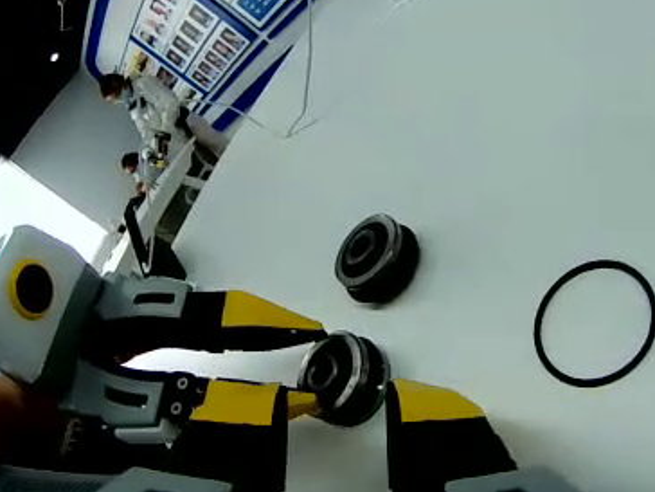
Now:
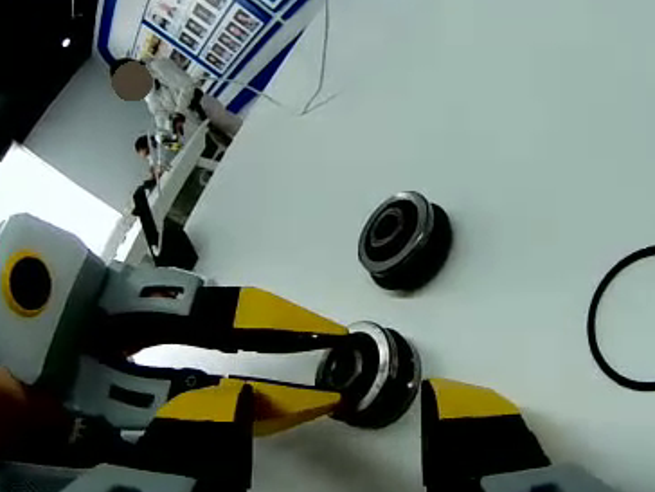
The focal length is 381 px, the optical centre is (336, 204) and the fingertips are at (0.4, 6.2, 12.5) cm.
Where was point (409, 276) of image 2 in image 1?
[380, 290]
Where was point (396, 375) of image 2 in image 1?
[367, 378]
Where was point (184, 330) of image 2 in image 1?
[175, 333]
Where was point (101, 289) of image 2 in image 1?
[97, 297]
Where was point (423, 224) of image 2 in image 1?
[392, 243]
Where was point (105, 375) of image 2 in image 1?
[100, 378]
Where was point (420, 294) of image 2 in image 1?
[390, 307]
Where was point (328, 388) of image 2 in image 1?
[307, 389]
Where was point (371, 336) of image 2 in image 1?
[346, 342]
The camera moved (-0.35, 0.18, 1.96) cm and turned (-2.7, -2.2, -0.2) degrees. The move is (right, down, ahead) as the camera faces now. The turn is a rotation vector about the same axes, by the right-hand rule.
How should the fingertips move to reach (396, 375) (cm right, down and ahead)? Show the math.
Same point in image 1: (367, 378)
Lens distortion: noticeable, but triangulation still works here
With the camera's turn undone = (367, 378) rotated by (2.7, 2.2, 0.2) degrees = (380, 357)
Disparity in y = 357 - 375 = -18 px
Pixels from centre = 357 - 204 = 153 px
Depth = (focal length * move down - pixels from centre * move ahead) / disparity = (381 * 0.18 - 153 * 1.96) / (-18) = (68.58 - 299.88) / (-18) = -231.3 / (-18) = 12.9 cm
Right of the camera: about 2.2 cm
Down from the camera: about 6.2 cm
Offset = (right, down, depth) - fingertips = (2.2, 6.2, 12.9) - (0.4, 6.2, 12.5) = (1.8, 0.0, 0.4) cm
Between the fingers? yes
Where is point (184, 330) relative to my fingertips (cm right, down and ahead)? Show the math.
Same point in image 1: (175, 333)
Lens distortion: too large to triangulate
Depth: about 15.1 cm
Right of the camera: about -6.7 cm
Down from the camera: about 5.5 cm
Offset = (right, down, depth) - fingertips = (-6.7, 5.5, 15.1) - (0.4, 6.2, 12.5) = (-7.1, -0.7, 2.6) cm
Between the fingers? no
